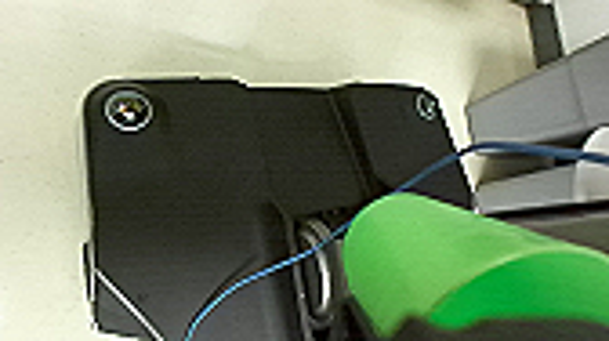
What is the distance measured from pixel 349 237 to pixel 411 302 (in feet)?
0.227

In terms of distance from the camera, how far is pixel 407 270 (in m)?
0.146

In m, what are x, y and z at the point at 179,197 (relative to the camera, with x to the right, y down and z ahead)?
(-0.158, 0.034, 0.416)

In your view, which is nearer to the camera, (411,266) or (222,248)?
(411,266)

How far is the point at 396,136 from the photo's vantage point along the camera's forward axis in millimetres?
610

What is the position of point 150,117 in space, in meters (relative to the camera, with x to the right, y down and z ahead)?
(-0.202, -0.069, 0.432)

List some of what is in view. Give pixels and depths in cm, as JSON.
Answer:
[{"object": "bright green bowl", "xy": [476, 266], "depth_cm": 12.7}]

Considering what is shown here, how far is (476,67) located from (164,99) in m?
0.962

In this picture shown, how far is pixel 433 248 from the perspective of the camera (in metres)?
0.148

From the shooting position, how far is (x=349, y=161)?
58.5 cm

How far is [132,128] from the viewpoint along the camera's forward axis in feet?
1.375

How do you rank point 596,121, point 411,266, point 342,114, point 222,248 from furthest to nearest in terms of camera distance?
point 596,121 → point 342,114 → point 222,248 → point 411,266

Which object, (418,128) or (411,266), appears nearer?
(411,266)

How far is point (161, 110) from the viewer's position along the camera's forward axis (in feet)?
1.450

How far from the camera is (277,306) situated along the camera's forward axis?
403mm

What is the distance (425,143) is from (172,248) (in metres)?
0.485

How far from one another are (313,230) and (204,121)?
21.6 cm

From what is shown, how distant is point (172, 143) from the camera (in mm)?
434
